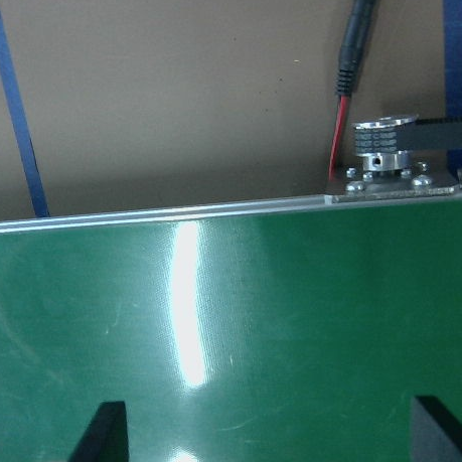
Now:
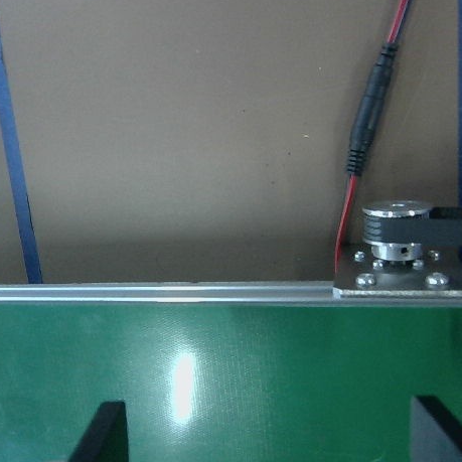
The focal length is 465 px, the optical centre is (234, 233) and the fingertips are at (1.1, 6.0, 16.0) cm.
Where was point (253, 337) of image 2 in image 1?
[249, 250]
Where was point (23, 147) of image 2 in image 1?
[23, 90]
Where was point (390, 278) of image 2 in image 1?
[378, 186]
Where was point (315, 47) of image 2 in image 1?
out of view
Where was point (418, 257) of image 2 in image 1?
[405, 166]
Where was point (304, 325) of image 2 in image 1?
[298, 233]
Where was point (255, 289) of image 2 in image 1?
[249, 205]
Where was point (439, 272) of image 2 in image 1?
[424, 175]
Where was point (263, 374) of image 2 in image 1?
[260, 291]
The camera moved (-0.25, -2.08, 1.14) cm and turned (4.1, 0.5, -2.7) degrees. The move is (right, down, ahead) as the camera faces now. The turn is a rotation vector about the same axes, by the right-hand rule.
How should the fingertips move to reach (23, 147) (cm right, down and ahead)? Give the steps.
In image 1: (23, 90)
Lens distortion: small
Without the rotation = (23, 90) rotated by (-4.1, -0.5, 2.7) degrees = (28, 116)
Parallax in y = 116 - 147 = -31 px
Pixels from centre = 116 - 233 = -117 px
Depth = (focal length × move down - pixels from centre × move ahead) / parallax = (465 × (-2.08) - (-117) × 1.14) / (-31) = (-967.2 - (-133.38)) / (-31) = -833.82 / (-31) = 26.9 cm
Right of the camera = (x - centre x) × depth / focal length = (23 - 234) × 26.9 / 465 = -12.2 cm
Down from the camera = (y - centre y) × depth / focal length = (147 - 233) × 26.9 / 465 = -5.0 cm
Offset = (right, down, depth) - fingertips = (-12.2, -5.0, 26.9) - (1.1, 6.0, 16.0) = (-13.3, -11.0, 10.9) cm
Between the fingers? no
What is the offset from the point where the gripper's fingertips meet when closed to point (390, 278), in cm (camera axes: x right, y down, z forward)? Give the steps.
In image 1: (378, 186)
Lens distortion: small
Without the rotation = (378, 186) rotated by (-4.1, -0.5, 2.7) degrees = (374, 226)
Parallax in y = 226 - 278 = -52 px
Pixels from centre = 226 - 233 = -7 px
Depth = (focal length × move down - pixels from centre × move ahead) / parallax = (465 × (-2.08) - (-7) × 1.14) / (-52) = (-967.2 - (-7.98)) / (-52) = -959.22 / (-52) = 18.4 cm
Right of the camera = (x - centre x) × depth / focal length = (390 - 234) × 18.4 / 465 = 6.2 cm
Down from the camera = (y - centre y) × depth / focal length = (278 - 233) × 18.4 / 465 = 1.8 cm
Offset = (right, down, depth) - fingertips = (6.2, 1.8, 18.4) - (1.1, 6.0, 16.0) = (5.1, -4.2, 2.4) cm
Between the fingers? no
